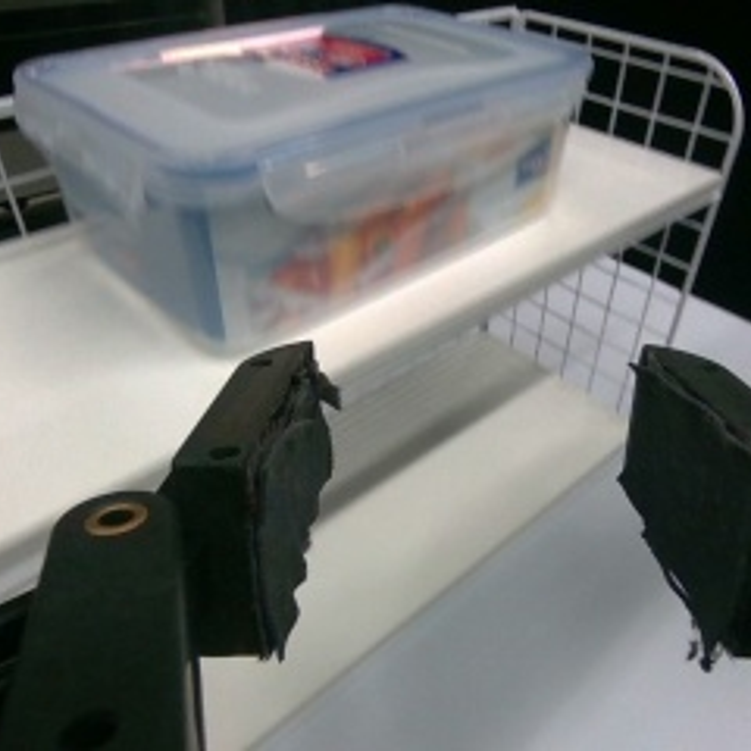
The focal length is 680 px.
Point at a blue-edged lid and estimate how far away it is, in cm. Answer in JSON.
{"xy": [298, 73], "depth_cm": 25.8}
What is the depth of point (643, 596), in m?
0.386
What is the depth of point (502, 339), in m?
0.558
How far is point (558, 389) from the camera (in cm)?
49.8
